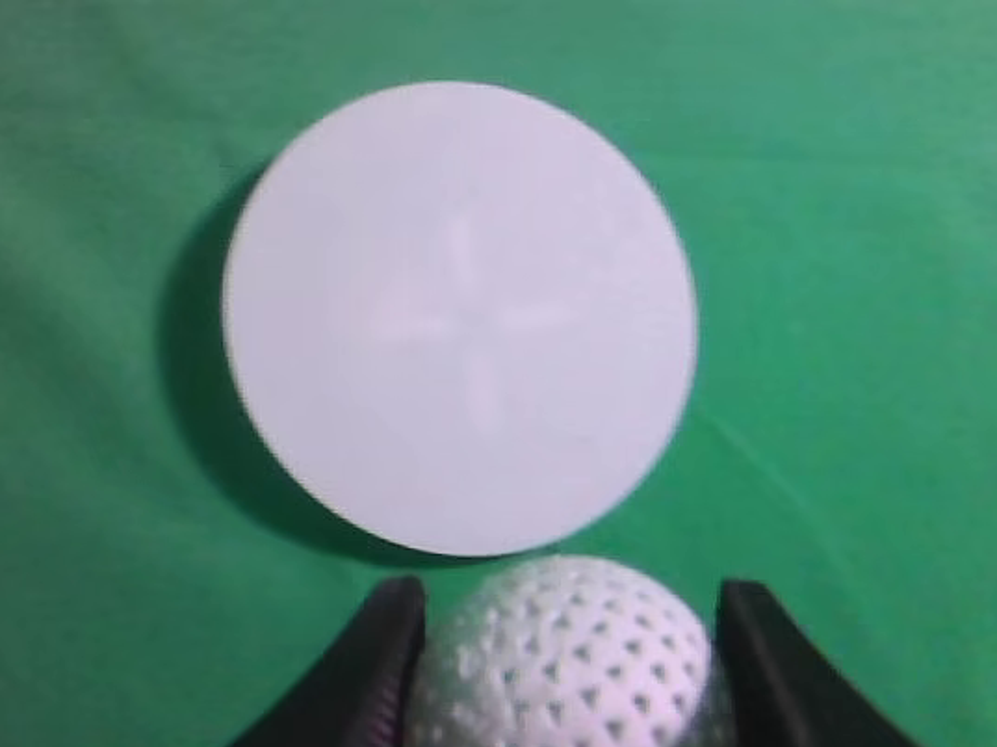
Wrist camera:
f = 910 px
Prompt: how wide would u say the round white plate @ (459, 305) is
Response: Roughly 4.9 in

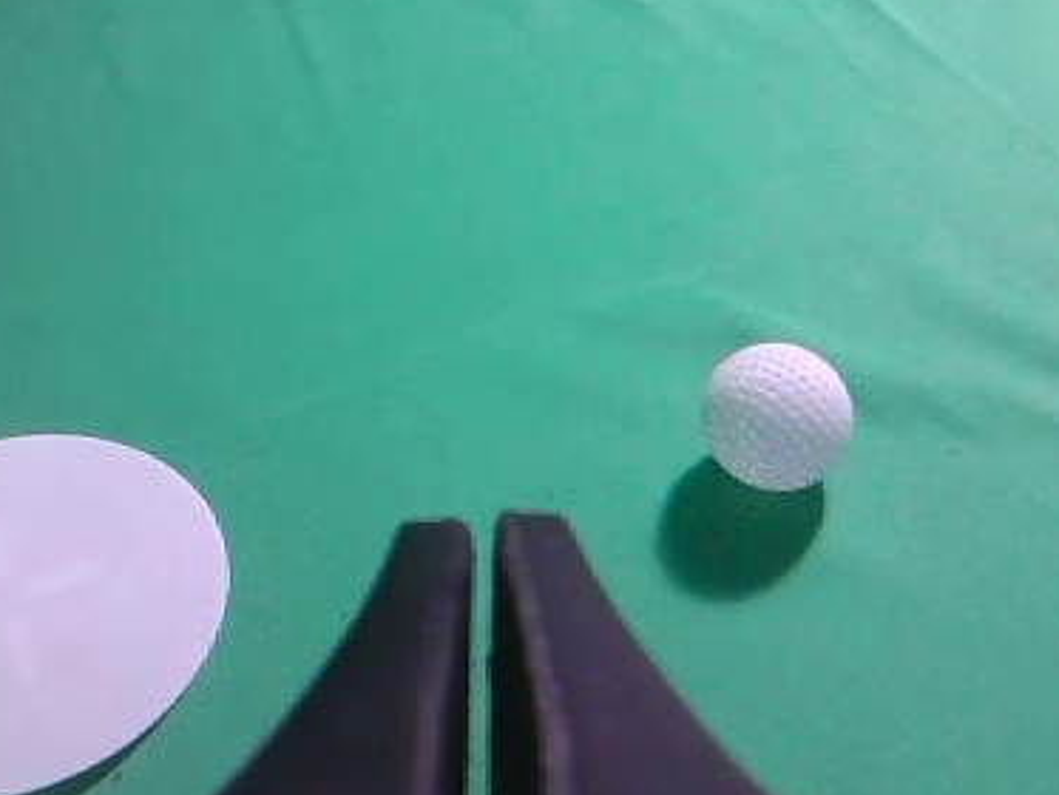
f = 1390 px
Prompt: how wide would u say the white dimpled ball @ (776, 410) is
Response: Roughly 1.5 in

